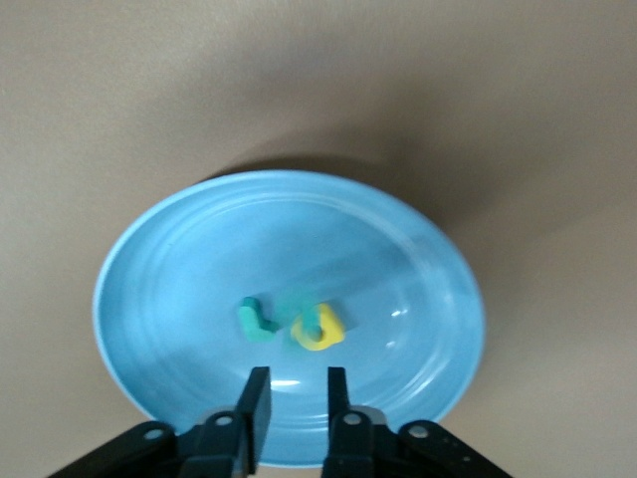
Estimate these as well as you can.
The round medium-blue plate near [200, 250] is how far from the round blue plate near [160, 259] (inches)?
0.8 in.

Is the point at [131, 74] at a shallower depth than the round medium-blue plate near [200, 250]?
Yes.

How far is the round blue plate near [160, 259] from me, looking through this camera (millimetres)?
192 mm.

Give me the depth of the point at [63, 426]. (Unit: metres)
0.268 m.

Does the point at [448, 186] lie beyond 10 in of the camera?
No.

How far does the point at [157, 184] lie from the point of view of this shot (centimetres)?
18.4 cm.

